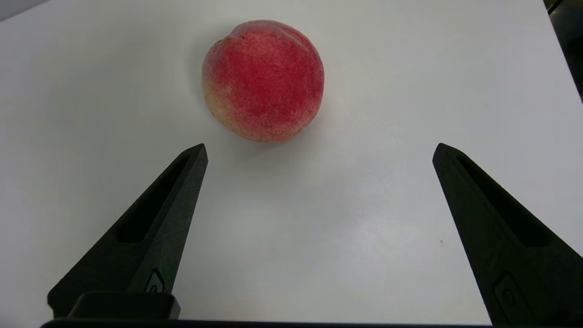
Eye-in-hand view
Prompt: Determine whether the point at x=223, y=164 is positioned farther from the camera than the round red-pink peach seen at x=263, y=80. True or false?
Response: True

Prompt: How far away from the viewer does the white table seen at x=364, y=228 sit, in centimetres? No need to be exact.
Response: Around 24 centimetres.

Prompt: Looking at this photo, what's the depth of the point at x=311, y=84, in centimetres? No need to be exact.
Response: About 16 centimetres.

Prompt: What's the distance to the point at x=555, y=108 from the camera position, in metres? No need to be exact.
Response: Its depth is about 0.25 metres.

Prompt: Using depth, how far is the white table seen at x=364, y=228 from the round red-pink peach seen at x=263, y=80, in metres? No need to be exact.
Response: They're about 0.15 metres apart.

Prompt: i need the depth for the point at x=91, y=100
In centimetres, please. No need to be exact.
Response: The depth is 22 centimetres.

